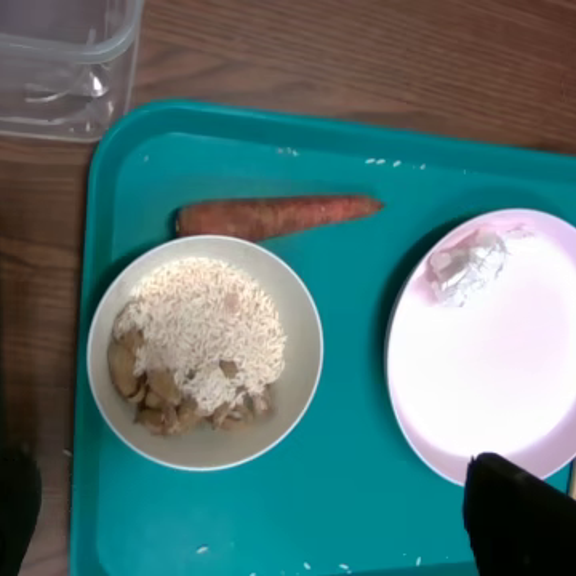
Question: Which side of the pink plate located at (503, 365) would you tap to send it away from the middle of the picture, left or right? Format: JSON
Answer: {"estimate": "left"}

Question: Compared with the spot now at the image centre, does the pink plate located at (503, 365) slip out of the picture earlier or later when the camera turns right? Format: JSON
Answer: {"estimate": "later"}

